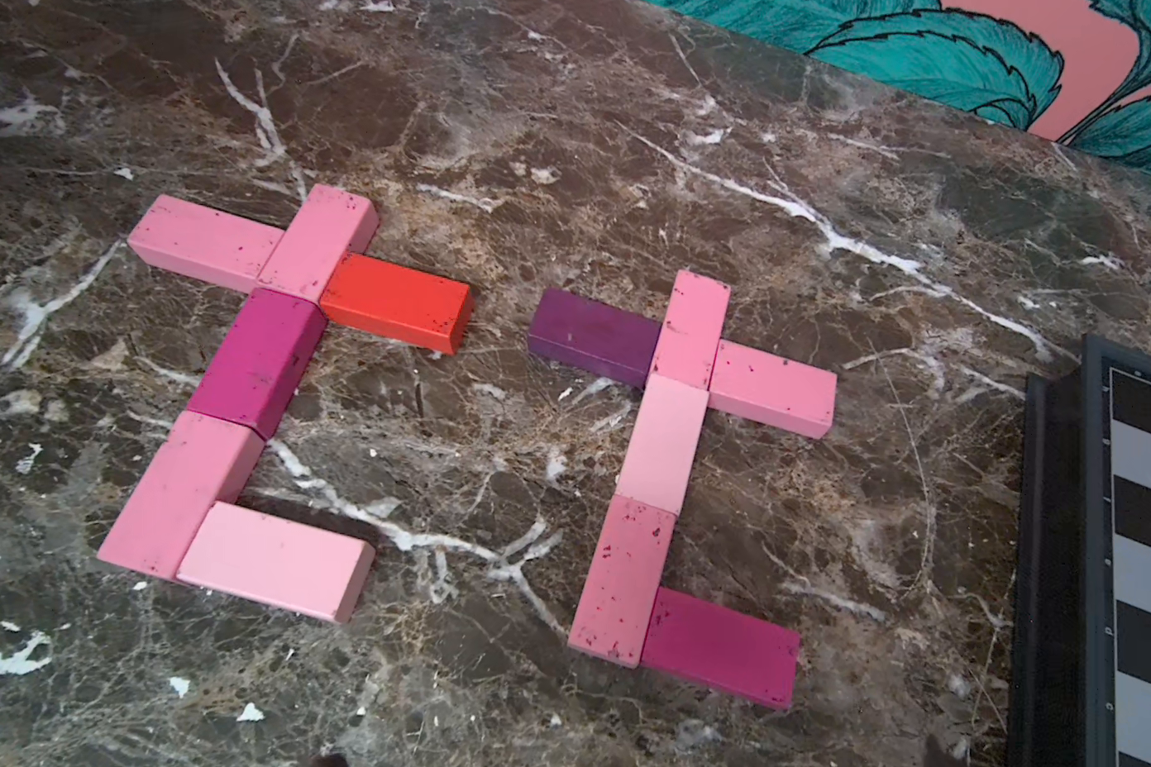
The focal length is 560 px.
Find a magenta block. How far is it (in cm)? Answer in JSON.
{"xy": [266, 349], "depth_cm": 24.0}
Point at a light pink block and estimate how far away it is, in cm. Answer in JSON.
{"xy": [266, 559], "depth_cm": 21.0}
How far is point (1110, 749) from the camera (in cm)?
20.3
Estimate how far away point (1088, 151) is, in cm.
41.8
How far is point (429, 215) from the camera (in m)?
0.293
